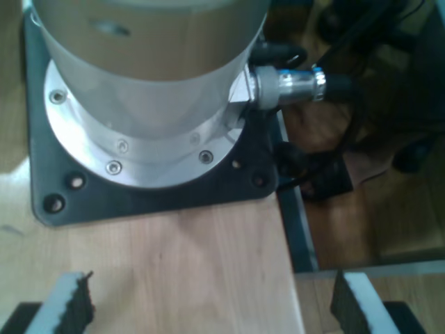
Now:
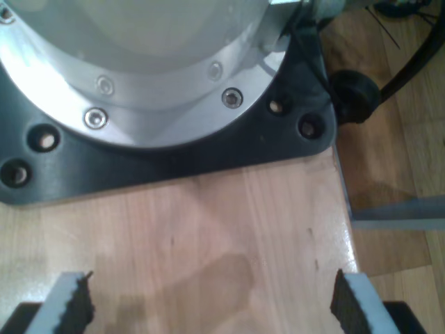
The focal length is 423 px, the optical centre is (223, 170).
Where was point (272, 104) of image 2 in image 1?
[233, 162]
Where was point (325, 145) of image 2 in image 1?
[270, 191]
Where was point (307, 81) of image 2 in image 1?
[258, 147]
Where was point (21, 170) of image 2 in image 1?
[57, 201]
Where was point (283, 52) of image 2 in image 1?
[240, 129]
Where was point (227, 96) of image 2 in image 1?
[202, 155]
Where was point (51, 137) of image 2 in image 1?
[80, 180]
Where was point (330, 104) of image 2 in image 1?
[273, 164]
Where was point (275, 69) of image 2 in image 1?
[235, 140]
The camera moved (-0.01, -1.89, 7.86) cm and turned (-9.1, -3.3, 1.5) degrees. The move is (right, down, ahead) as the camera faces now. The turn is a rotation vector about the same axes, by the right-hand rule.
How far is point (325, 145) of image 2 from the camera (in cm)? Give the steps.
Same point in image 1: (270, 191)
Lens distortion: small
With the camera's turn undone = (270, 191) rotated by (9.1, 3.3, -1.5) degrees = (295, 122)
Disparity in x = 295 - 325 = -30 px
Pixels from centre = 295 - 223 = 72 px
Depth = (focal length * move right - pixels from centre * move ahead) / disparity = (423 * (-0.01) - 72 * 7.86) / (-30) = (-4.23 - 565.92) / (-30) = -570.15 / (-30) = 19.0 cm
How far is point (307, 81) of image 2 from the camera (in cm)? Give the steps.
Same point in image 1: (258, 147)
Lens distortion: small
With the camera's turn undone = (258, 147) rotated by (9.1, 3.3, -1.5) degrees = (282, 77)
Disparity in x = 282 - 307 = -25 px
Pixels from centre = 282 - 223 = 59 px
Depth = (focal length * move right - pixels from centre * move ahead) / disparity = (423 * (-0.01) - 59 * 7.86) / (-25) = (-4.23 - 463.74) / (-25) = -467.97 / (-25) = 18.7 cm
